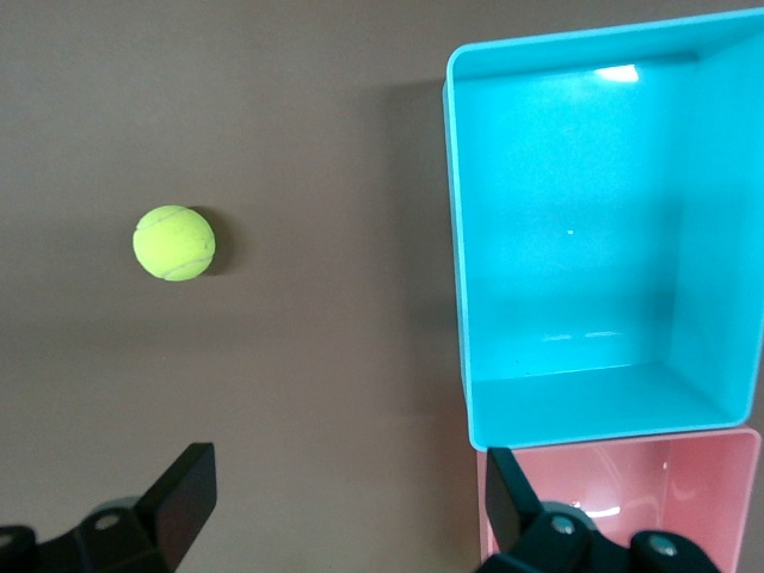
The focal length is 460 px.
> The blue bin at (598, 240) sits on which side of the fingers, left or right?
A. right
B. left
A
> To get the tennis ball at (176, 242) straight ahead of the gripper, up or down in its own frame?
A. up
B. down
A
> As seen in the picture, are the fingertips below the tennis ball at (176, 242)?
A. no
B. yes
B
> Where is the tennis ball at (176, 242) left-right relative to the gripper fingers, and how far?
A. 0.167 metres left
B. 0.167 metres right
A
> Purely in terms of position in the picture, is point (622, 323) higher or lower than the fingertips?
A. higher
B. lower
A
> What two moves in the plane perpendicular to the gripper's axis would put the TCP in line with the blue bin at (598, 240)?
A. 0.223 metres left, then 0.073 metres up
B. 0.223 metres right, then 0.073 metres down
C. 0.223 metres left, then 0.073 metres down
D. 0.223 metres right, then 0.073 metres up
D
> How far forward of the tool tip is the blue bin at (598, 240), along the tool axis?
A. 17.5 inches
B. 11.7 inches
B
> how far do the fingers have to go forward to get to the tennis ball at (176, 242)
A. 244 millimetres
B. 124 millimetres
A
